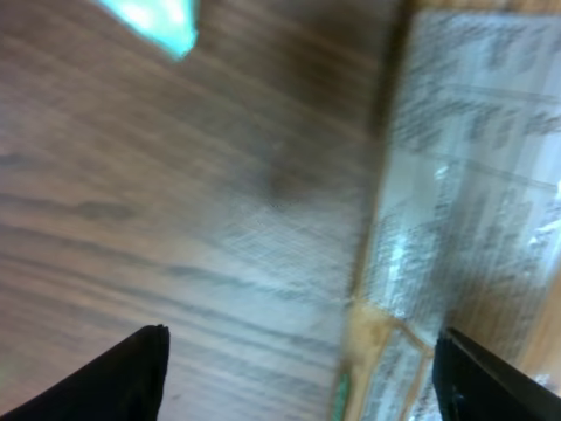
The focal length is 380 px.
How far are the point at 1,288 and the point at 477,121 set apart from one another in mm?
206

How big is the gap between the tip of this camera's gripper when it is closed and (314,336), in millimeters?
56

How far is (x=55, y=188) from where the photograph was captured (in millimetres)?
152

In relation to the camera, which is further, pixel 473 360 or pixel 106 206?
pixel 106 206

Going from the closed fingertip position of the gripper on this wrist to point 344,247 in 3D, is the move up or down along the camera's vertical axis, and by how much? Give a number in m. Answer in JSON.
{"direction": "up", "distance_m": 0.021}

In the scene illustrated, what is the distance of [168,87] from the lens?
0.416ft

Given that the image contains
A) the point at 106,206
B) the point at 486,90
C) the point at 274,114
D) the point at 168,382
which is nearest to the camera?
the point at 486,90

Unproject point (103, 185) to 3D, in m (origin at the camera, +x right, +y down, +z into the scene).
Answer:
(-0.067, -0.010, 0.146)

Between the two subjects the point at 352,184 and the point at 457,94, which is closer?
the point at 457,94

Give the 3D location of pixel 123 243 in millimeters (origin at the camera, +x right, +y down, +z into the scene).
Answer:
(-62, 13, 153)

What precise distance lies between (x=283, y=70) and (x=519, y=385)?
0.326 ft

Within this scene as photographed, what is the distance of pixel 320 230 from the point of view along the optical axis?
0.133 meters

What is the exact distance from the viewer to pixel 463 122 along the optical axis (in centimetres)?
10.4

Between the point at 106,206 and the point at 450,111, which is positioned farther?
the point at 106,206

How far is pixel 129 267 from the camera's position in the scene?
157mm

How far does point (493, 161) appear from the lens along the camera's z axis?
0.104m

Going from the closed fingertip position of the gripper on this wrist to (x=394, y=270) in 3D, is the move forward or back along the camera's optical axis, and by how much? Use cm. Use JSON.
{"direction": "forward", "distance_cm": 3.1}

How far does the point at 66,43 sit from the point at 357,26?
0.317 ft

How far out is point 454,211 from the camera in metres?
0.112

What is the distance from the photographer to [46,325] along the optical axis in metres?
0.180

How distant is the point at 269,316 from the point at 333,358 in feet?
0.101

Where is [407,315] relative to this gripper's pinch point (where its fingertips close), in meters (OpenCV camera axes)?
(0.039, 0.001, 0.032)

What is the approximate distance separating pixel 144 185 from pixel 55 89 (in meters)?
0.045

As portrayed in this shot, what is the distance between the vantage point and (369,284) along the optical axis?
133 millimetres

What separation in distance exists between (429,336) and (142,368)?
0.092 metres

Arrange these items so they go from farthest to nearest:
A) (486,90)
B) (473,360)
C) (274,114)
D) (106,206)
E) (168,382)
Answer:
(168,382), (106,206), (274,114), (486,90), (473,360)

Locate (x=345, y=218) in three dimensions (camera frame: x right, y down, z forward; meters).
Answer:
(0.022, 0.003, 0.129)
